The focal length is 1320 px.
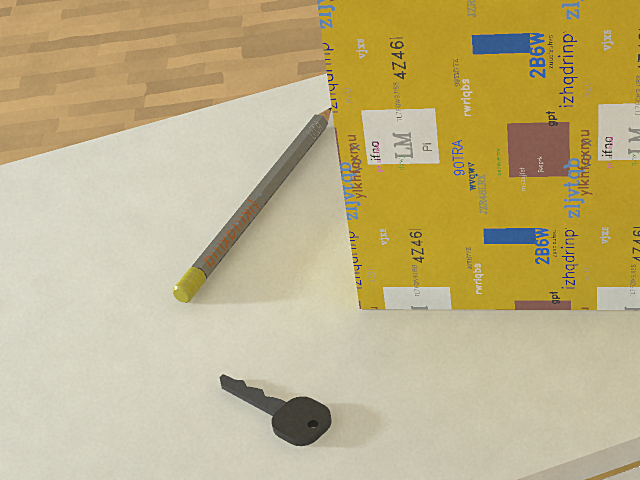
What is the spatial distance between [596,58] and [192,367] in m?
0.20

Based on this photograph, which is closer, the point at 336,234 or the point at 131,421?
the point at 131,421

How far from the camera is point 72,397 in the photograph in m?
0.51

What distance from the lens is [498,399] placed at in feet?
1.58

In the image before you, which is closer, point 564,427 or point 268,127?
point 564,427

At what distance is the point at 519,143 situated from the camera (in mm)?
470

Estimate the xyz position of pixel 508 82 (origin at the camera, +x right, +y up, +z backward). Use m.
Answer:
(0.065, 0.054, -0.455)

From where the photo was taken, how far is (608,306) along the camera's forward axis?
1.677ft

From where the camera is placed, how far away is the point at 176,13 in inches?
67.05

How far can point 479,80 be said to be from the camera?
45.6 cm

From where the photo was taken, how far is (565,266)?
0.50 meters

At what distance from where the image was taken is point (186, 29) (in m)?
1.67

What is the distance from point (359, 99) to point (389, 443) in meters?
0.12

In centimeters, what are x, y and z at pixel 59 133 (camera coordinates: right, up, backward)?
(-29.7, 12.1, -150.7)

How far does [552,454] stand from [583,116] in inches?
4.64

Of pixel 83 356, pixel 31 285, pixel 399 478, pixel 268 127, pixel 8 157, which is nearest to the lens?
pixel 399 478

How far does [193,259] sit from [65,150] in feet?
0.40
